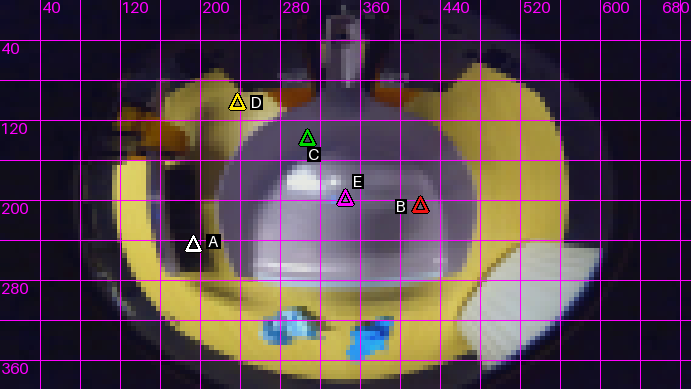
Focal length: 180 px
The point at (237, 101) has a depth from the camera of 15.4 centimetres.
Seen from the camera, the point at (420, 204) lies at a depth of 14.8 centimetres.
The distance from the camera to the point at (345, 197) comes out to 15.0 centimetres.
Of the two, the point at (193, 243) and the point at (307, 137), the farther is the point at (193, 243).
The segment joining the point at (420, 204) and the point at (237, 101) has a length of 23.1 centimetres.
